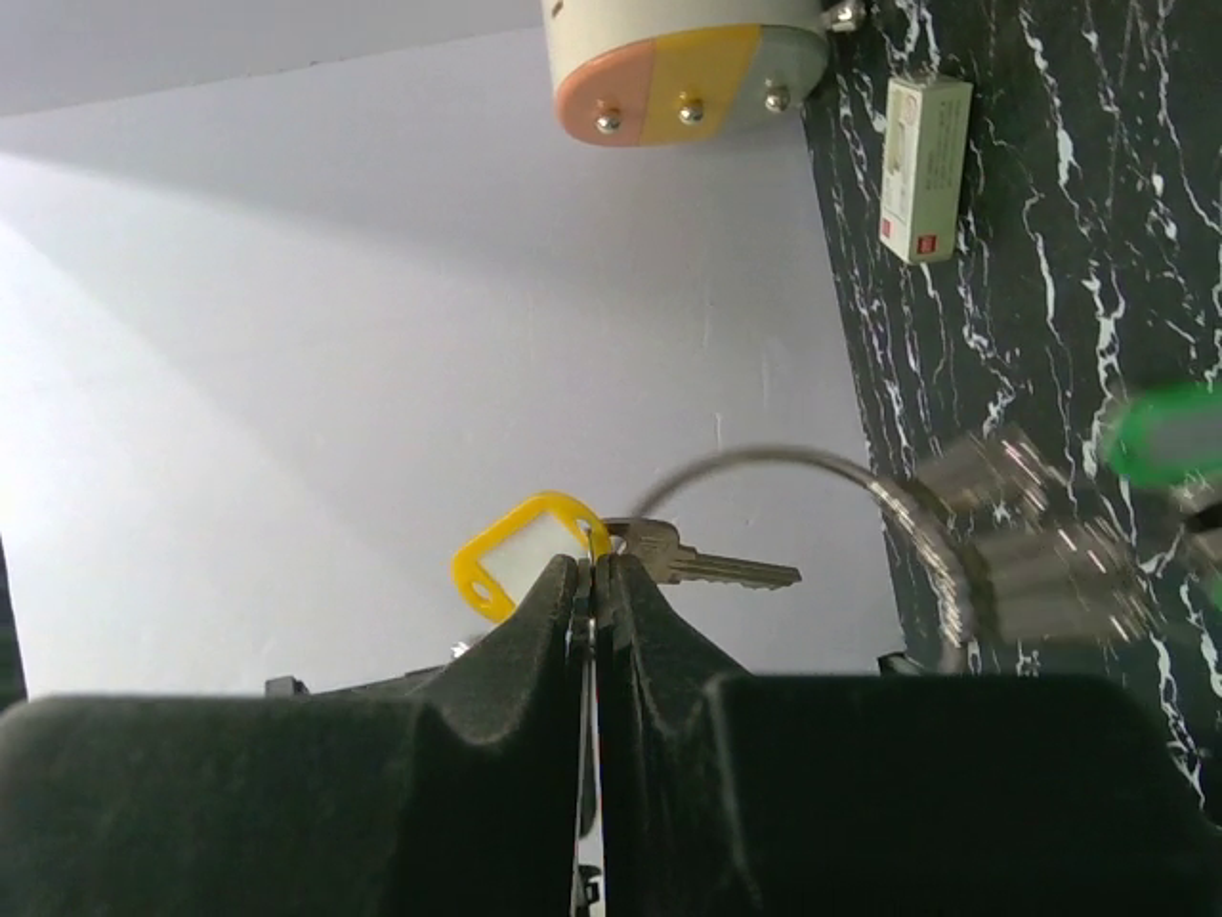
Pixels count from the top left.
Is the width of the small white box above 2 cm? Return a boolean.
true
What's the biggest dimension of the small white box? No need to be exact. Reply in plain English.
In real life, the small white box is about 11 cm long.
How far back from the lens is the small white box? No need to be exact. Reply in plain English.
The camera is separated from the small white box by 46 cm.
